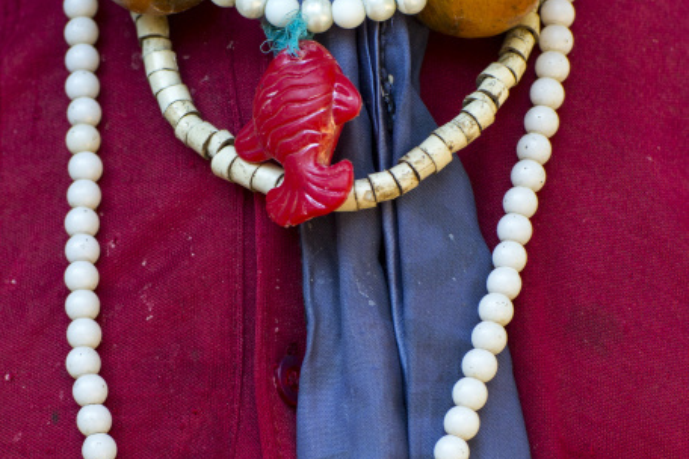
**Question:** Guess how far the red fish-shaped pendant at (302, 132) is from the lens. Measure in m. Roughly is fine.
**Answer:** 0.48 m

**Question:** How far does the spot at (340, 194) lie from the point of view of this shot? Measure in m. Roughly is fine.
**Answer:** 0.48 m

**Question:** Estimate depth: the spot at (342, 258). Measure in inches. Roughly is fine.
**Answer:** 20 in

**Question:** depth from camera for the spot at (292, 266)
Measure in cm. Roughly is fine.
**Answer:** 51 cm

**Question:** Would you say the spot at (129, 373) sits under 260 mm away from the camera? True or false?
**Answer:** False

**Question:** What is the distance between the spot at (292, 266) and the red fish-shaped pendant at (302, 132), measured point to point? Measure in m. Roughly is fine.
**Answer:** 0.05 m

